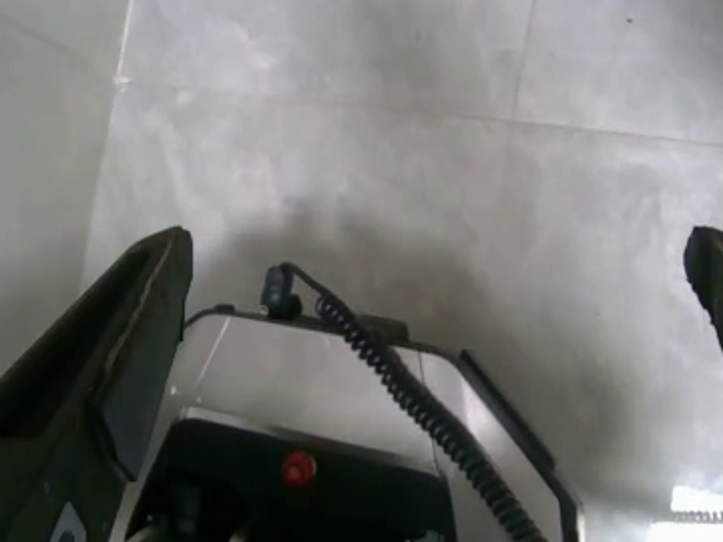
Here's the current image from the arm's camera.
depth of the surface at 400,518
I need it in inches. I'd say 21 in.
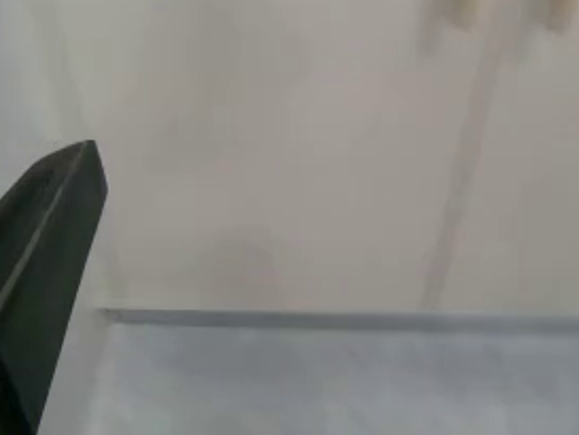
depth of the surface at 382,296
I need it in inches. I'd say 35 in.
